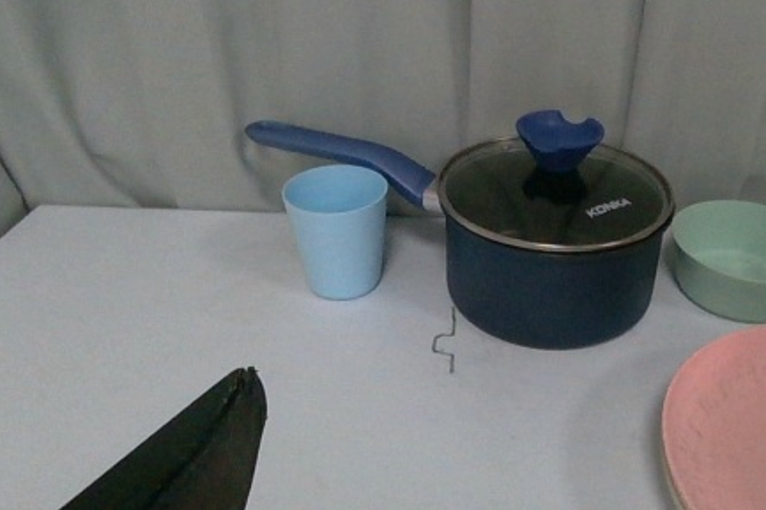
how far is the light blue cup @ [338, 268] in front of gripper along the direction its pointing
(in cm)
36.1 cm

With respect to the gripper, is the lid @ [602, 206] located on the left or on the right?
Right

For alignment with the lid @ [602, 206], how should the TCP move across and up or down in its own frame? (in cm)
Right: 7.9 cm and down: 15.9 cm

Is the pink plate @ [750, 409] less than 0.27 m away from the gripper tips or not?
No

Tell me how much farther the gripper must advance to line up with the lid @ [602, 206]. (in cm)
34.6 cm

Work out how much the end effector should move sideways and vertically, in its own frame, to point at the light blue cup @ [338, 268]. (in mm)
Left: 108 mm and down: 219 mm

